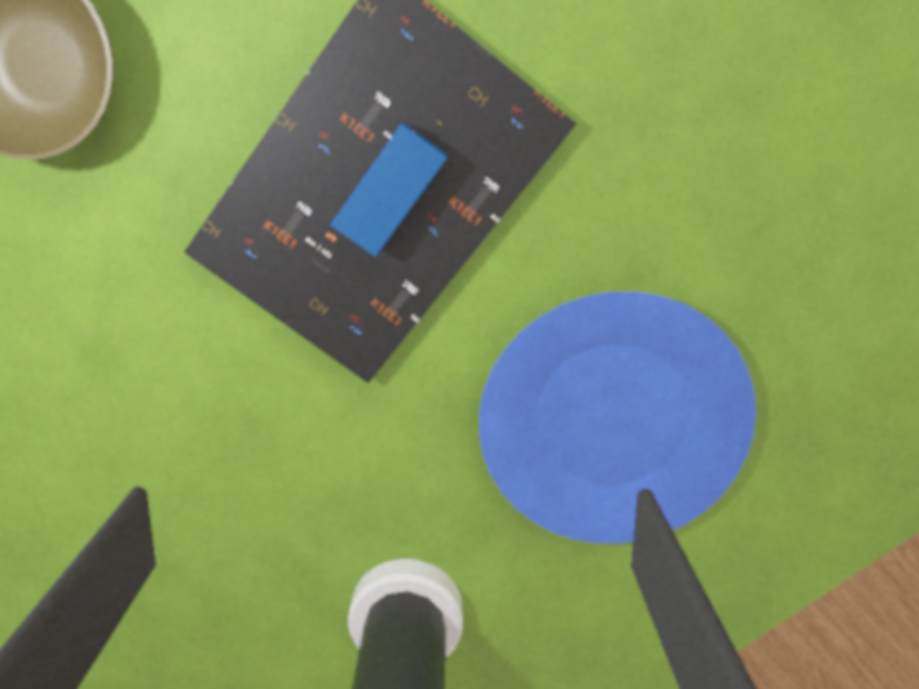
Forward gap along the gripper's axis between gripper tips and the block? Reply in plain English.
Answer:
Something like 29.6 cm.
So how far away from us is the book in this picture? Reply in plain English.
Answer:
Close to 41.9 cm.
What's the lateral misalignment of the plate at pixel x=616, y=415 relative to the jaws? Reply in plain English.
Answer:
13.5 cm right or so.
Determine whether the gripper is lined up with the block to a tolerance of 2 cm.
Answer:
no
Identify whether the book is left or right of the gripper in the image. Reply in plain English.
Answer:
Left.
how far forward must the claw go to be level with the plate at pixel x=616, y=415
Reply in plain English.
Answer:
About 32.7 cm along the axis.
